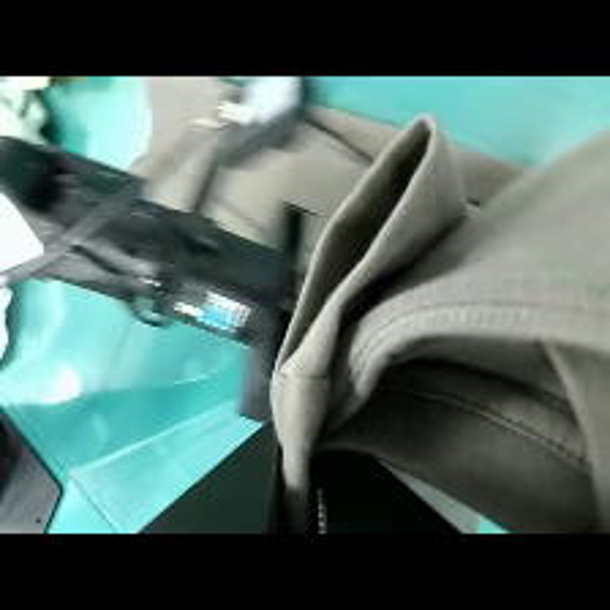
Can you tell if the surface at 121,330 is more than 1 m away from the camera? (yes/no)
no
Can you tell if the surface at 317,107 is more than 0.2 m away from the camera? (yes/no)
yes
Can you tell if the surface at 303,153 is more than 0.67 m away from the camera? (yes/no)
no
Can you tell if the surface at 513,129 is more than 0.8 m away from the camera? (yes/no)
no
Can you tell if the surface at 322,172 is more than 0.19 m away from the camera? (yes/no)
yes
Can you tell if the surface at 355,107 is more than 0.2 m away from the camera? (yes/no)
yes
